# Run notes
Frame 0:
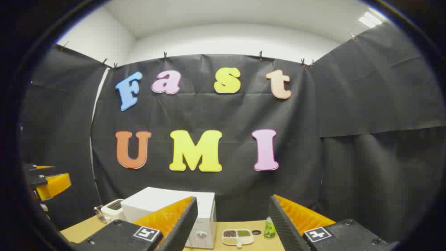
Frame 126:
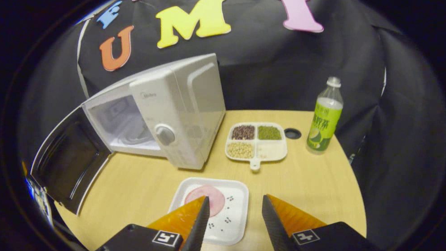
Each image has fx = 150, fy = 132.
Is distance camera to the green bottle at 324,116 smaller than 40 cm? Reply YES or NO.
YES
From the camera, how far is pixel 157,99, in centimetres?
20.6 cm
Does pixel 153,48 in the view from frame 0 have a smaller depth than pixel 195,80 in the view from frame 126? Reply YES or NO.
NO
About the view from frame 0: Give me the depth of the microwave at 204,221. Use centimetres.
43.7 cm
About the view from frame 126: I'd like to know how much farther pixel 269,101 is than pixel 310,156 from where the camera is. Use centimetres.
30.2 cm
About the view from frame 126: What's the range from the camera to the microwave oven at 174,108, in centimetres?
22.3 cm
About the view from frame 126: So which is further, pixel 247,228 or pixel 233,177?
pixel 233,177
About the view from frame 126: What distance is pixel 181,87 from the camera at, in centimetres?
23.6 cm
